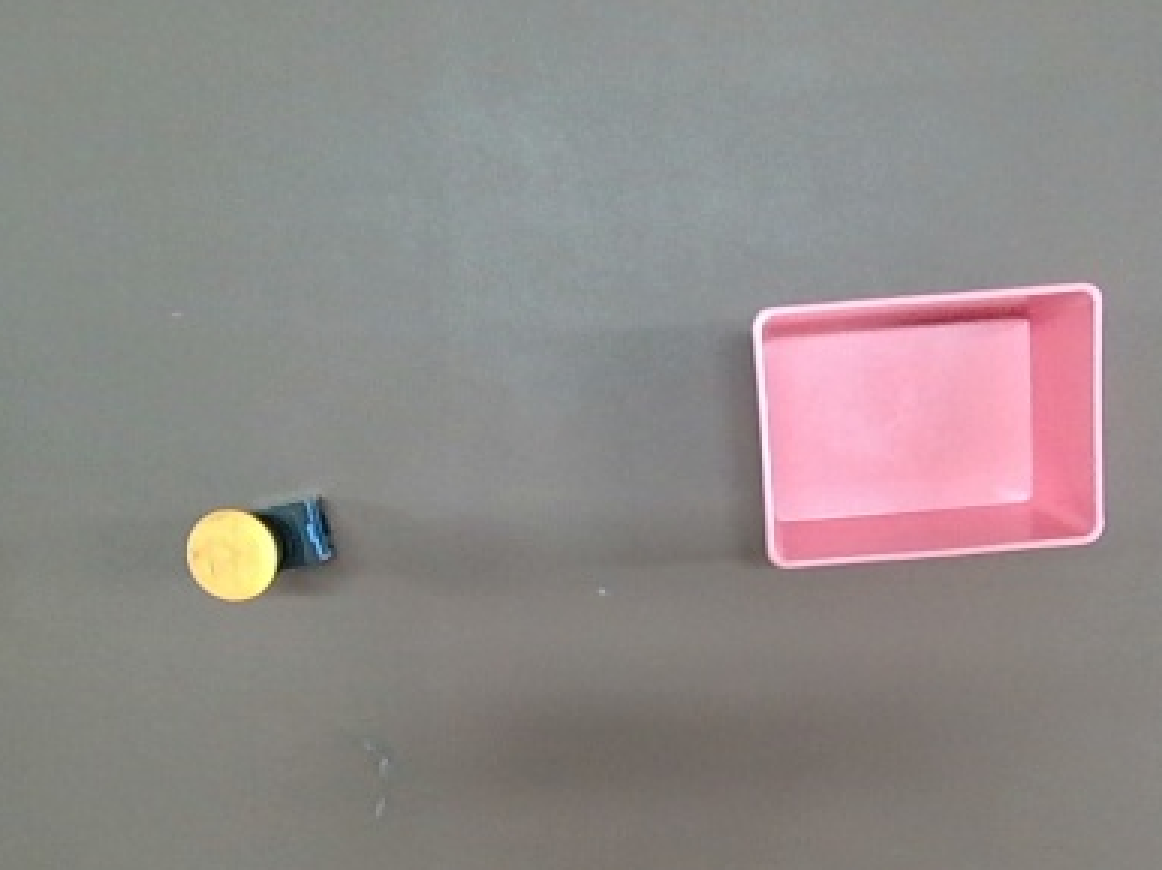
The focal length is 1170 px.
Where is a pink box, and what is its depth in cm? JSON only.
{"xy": [928, 425], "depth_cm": 55.5}
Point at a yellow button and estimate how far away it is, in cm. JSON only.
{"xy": [239, 549], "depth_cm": 48.9}
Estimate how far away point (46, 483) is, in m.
0.56
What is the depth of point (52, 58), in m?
0.52
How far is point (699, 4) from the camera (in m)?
0.52
